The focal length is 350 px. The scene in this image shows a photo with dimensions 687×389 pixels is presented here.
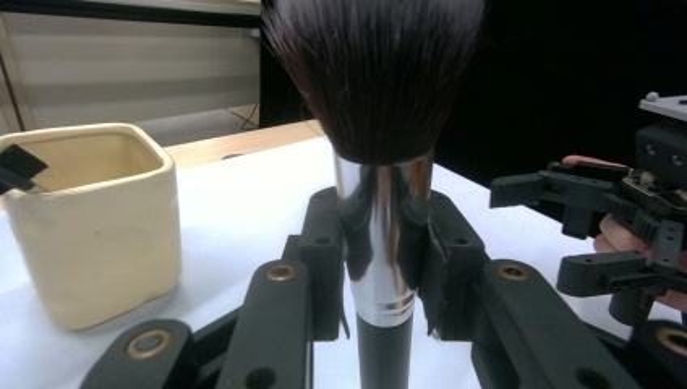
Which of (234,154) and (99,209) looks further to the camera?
(234,154)

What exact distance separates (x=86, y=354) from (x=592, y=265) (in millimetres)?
296

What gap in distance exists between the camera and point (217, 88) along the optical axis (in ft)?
5.354

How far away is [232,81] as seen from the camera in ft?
5.503

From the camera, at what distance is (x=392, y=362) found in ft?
0.359

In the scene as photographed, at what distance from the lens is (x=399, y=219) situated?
0.266ft

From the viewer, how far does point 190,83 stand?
1518mm

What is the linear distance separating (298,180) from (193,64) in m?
1.304

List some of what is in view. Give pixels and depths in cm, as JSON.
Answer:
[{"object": "cup", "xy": [89, 218], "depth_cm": 18.8}]

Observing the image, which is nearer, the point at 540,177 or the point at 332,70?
the point at 332,70

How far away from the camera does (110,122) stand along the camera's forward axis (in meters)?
1.343

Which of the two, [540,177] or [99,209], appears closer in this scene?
[99,209]

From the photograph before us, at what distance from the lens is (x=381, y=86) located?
6.5cm

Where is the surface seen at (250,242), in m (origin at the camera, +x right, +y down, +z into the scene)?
(-0.087, 0.046, 0.331)

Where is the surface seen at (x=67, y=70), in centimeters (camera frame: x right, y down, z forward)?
(-92.5, -41.4, 116.7)

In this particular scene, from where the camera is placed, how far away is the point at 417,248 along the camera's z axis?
0.287 ft

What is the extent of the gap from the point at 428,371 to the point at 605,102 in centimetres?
77.9

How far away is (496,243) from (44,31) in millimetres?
1414
